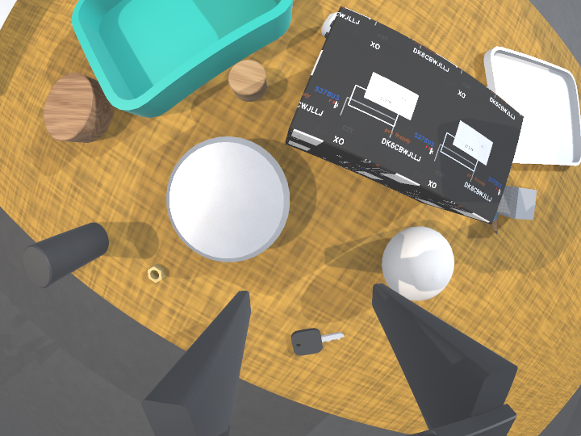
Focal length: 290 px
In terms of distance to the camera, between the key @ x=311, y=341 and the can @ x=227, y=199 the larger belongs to the key.
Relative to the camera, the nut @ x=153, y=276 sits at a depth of 224 mm.
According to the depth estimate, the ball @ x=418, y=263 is 179 mm from the camera.
